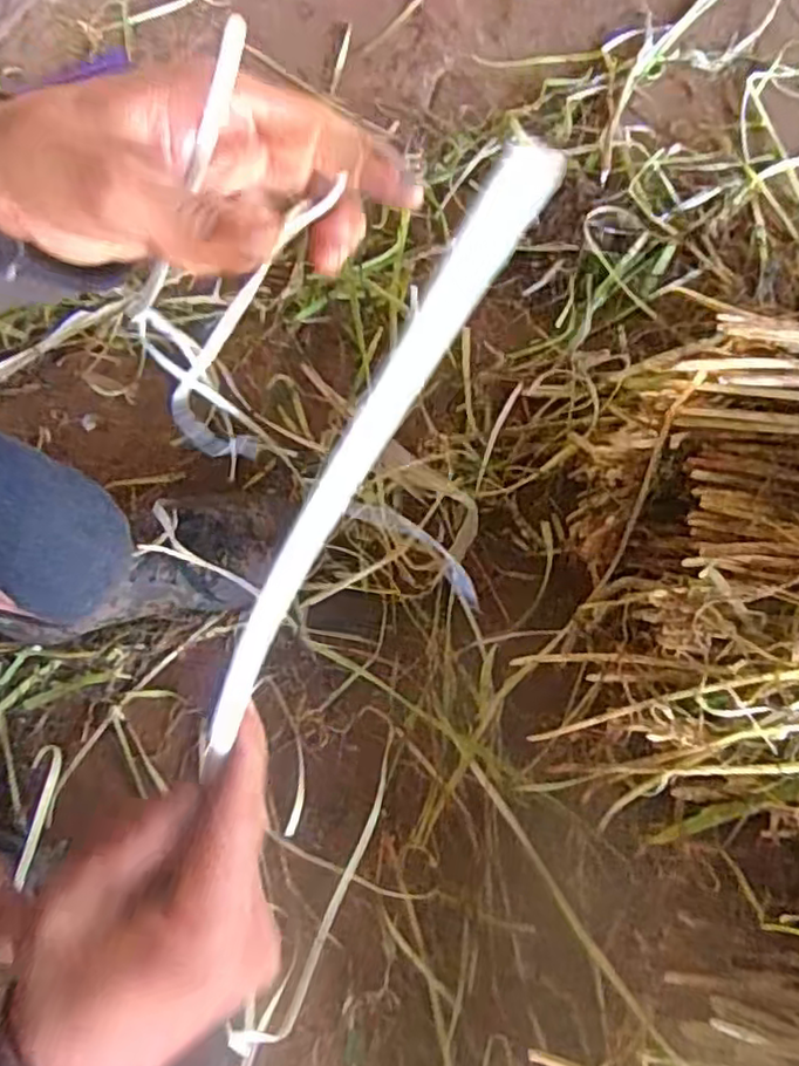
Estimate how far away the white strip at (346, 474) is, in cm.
22.0
